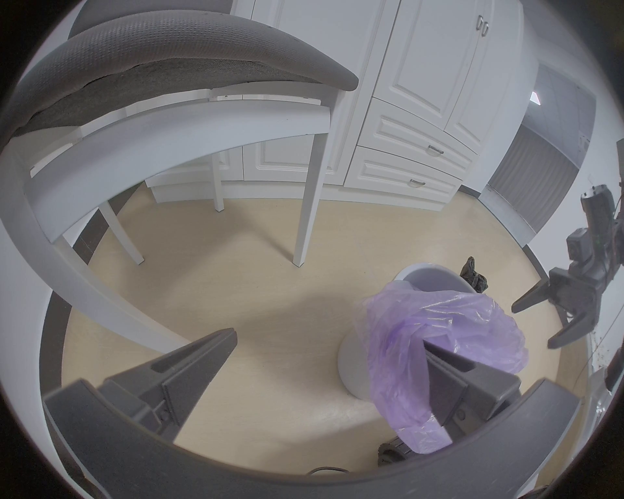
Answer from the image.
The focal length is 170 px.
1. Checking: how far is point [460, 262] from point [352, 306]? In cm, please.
65.7
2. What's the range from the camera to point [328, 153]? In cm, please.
25.5
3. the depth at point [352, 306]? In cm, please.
42.9
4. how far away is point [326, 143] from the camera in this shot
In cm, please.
23.6
